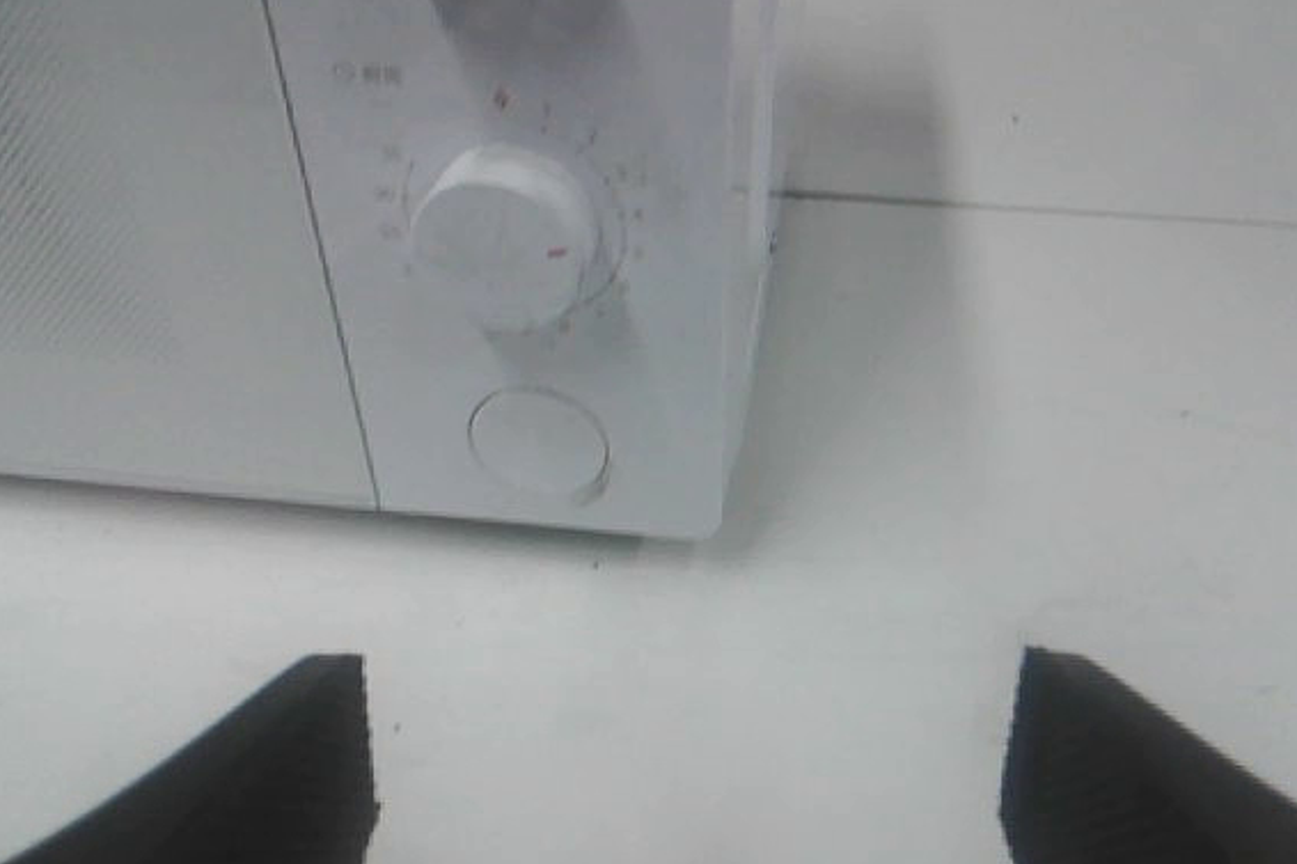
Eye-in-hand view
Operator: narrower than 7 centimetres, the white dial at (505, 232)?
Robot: Yes.
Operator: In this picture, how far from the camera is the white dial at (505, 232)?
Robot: 23.3 centimetres.
